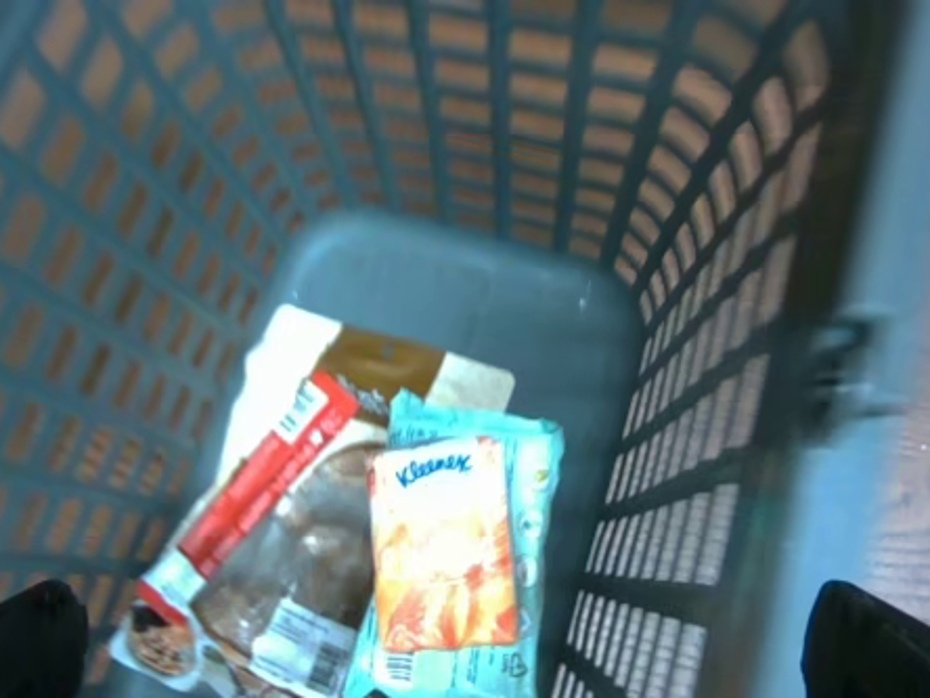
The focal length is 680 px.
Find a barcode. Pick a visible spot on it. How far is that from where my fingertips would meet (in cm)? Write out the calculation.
Where the fingertips would meet: at (425, 621), depth: about 9.5 cm
Barcode: at (311, 399), depth: about 39.1 cm
Ahead = object depth - fingertip depth = 39.1 - 9.5 = 29.6 cm
Right of the fingertips: about -6.8 cm
Down from the fingertips: about -2.3 cm
Straight-line distance = sqrt(ahead^2 + right^2 + down^2) = sqrt(29.6^2 + (-6.8)^2 + (-2.3)^2) = 30.5 cm
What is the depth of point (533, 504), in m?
0.276
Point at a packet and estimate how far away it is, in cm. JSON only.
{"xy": [474, 682], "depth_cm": 25.6}
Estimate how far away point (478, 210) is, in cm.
39.8
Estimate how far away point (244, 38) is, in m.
0.309
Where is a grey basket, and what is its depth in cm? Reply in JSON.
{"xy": [101, 175], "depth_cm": 28.8}
